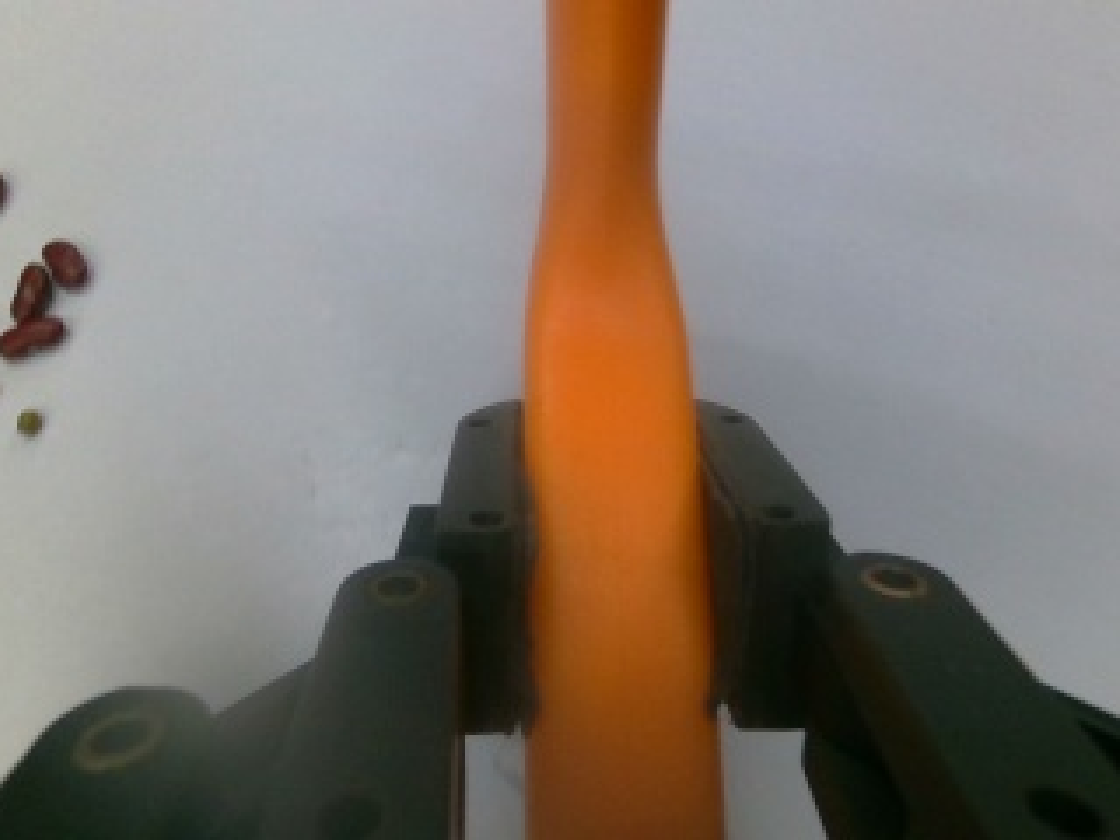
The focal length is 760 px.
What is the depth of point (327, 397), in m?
0.183
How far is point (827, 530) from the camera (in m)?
0.072
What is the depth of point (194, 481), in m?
0.175
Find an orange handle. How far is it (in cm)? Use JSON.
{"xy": [621, 740], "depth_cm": 7.1}
